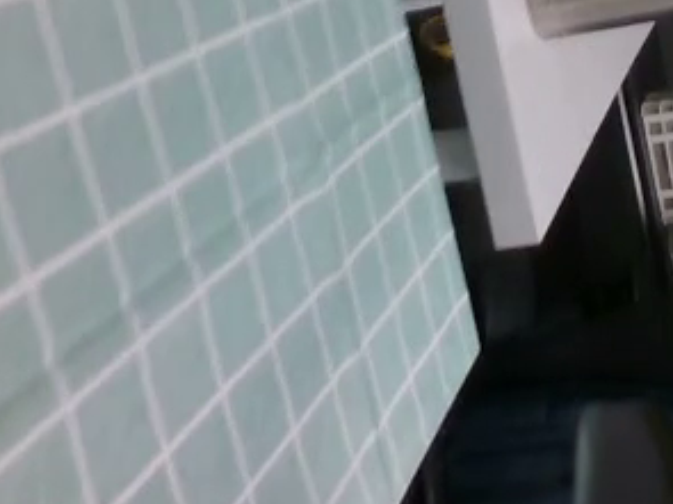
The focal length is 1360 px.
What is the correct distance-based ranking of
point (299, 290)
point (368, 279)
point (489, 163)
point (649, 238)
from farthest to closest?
point (649, 238)
point (489, 163)
point (368, 279)
point (299, 290)

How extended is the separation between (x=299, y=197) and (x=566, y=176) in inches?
21.37

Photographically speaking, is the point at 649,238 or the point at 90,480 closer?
the point at 90,480

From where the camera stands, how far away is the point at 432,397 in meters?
0.727

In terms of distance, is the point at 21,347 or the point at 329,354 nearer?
the point at 21,347

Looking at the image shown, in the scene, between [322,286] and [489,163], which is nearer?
[322,286]

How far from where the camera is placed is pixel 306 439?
57.7cm

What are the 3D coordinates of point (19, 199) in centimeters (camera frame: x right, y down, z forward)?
(-9.3, -1.6, 41.0)

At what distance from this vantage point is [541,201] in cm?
101.3

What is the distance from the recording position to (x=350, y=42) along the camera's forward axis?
678mm

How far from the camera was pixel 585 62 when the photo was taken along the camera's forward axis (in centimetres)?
123.5

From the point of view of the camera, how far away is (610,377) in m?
1.615

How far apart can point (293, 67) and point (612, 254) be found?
2.013 meters

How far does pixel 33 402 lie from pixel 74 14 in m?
0.127

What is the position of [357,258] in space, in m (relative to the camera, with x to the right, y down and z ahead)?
(0.010, 0.003, 0.653)

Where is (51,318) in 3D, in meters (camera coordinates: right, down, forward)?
(-0.085, 0.019, 0.418)

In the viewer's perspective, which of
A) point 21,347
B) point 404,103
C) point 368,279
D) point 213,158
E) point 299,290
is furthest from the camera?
point 404,103

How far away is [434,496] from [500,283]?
1.047ft

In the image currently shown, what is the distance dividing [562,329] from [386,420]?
105.8 cm

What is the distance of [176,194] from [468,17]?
0.506 metres

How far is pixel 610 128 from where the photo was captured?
2516 millimetres

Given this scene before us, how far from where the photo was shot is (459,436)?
5.355 feet

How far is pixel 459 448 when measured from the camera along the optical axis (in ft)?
5.332
